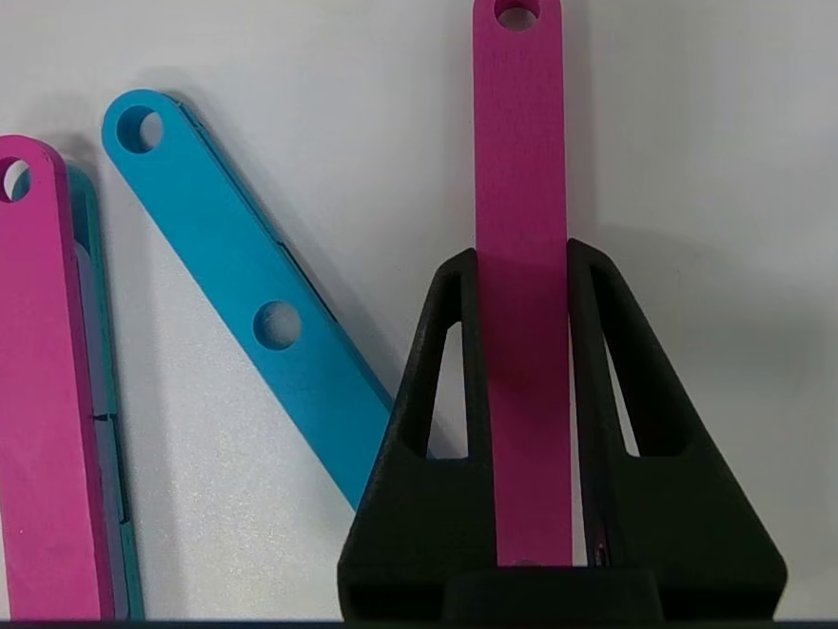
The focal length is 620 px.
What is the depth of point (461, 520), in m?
0.075
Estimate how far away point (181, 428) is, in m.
0.134
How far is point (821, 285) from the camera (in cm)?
12.4
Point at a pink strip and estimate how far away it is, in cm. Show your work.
Position in the image: (519, 133)
Opposite edges: (477, 268), (566, 266)
Size in the image = √((566 - 477)² + (268 - 266)²) = 89 px
Physical size ≈ 1.7 cm
Distance from the camera = focal length · physical size / size in the image = 620 · 1.7 / 89 = 11.8 cm
